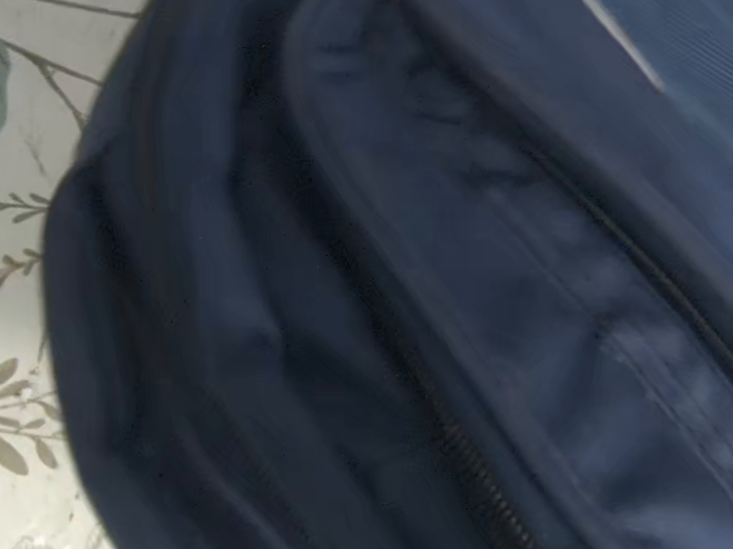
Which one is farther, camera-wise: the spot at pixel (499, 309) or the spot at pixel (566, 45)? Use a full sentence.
For the spot at pixel (499, 309) versus the spot at pixel (566, 45), the deeper object is the spot at pixel (566, 45).
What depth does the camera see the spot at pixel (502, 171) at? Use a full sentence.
The distance between the lens and the spot at pixel (502, 171) is 0.119 m.
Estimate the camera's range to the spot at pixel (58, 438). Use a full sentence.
The camera is separated from the spot at pixel (58, 438) by 0.228 m.
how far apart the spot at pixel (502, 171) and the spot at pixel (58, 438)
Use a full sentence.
In the real scene, the spot at pixel (502, 171) and the spot at pixel (58, 438) are separated by 0.177 m, point to point.
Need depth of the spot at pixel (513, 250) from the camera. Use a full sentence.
From the viewpoint of this photo, the spot at pixel (513, 250) is 0.111 m away.
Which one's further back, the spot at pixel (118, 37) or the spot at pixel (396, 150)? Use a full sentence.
Between the spot at pixel (396, 150) and the spot at pixel (118, 37), the one that lies farther from the camera is the spot at pixel (118, 37).
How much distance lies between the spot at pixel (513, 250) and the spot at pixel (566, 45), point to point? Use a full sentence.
The spot at pixel (566, 45) lies at a distance from the spot at pixel (513, 250) of about 0.055 m.
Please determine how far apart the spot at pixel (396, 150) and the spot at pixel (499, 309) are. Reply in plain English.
Straight-line distance, the spot at pixel (396, 150) to the spot at pixel (499, 309): 0.037 m.
